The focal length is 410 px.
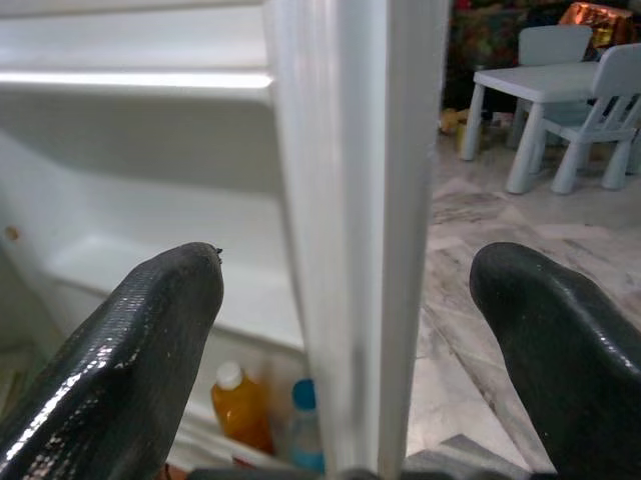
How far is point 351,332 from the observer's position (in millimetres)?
297

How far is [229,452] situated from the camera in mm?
521

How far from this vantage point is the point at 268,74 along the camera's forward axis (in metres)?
0.230

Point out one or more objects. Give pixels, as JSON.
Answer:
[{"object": "little white table", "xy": [537, 94]}, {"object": "chair", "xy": [601, 109]}]

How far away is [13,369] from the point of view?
20.32 inches

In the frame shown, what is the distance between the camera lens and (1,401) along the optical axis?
0.479 metres

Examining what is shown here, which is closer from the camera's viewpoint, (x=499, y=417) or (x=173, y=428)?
(x=173, y=428)

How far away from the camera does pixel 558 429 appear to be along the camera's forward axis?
0.072 m

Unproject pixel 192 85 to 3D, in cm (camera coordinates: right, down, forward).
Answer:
(-8.1, -9.4, 24.7)

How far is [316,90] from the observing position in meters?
0.205

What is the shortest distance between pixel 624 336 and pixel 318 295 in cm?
23.3

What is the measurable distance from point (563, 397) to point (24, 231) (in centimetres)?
49.6

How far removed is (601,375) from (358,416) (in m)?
0.326

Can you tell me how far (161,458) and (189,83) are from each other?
0.755ft

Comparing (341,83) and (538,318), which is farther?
(341,83)

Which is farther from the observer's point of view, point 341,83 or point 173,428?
point 341,83

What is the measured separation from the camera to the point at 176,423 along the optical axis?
2.88 inches

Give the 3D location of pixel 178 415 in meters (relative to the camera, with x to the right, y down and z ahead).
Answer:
(-0.027, 0.032, 0.074)
